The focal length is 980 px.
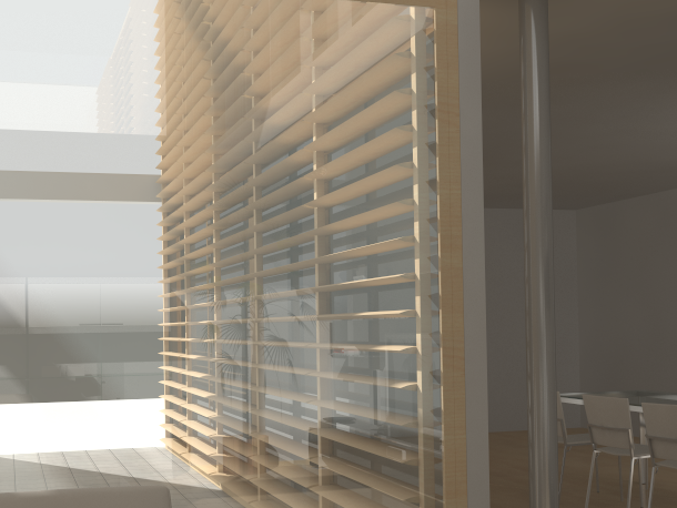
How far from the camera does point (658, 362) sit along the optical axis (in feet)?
35.5

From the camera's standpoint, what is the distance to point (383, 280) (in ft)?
12.9

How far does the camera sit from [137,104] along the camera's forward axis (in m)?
3.67

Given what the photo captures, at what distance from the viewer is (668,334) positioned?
10654mm

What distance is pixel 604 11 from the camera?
14.9ft

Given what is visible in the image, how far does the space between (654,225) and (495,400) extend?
9.05ft

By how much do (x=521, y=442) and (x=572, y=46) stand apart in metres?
6.55

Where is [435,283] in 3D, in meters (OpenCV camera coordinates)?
(0.39, 0.12, 4.01)

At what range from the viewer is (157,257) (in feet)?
12.0

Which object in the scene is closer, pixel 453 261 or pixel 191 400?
pixel 191 400

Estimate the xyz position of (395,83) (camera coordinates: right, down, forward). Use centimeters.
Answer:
(23, -68, 402)

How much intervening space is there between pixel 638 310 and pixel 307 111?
8.15 metres

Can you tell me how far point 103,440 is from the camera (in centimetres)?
354

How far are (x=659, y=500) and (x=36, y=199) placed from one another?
17.6ft

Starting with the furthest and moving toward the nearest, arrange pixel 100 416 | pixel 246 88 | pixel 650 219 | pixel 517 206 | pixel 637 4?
pixel 517 206 > pixel 650 219 > pixel 637 4 > pixel 246 88 > pixel 100 416

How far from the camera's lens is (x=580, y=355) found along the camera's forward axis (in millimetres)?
12232

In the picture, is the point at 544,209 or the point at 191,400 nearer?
the point at 191,400

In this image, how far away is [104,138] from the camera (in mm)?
3627

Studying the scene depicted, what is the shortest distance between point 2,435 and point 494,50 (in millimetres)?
3110

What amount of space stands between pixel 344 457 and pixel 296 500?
9.9 inches

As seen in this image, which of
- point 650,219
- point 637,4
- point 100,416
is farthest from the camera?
point 650,219

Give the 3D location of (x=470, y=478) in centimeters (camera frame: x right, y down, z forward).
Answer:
(54, 92, 399)
